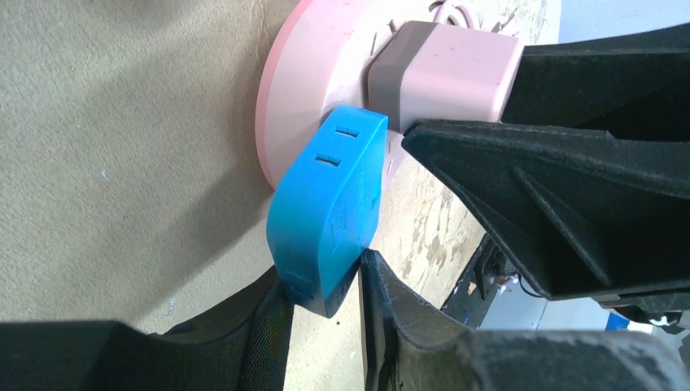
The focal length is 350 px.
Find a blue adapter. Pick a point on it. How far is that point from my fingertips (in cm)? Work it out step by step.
Where the fingertips would meet: at (331, 256), depth ≈ 14.8 cm
Blue adapter: at (322, 224), depth ≈ 8.6 cm
Ahead = object depth − fingertip depth = 8.6 − 14.8 = -6.2 cm
Right of the fingertips ≈ 0.1 cm
Down from the fingertips ≈ -1.8 cm
Distance = √(ahead² + right² + down²) = √((-6.2)² + 0.1² + (-1.8)²) = 6.5 cm
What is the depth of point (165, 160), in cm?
12.7
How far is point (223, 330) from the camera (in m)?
0.071
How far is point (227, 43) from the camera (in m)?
0.135
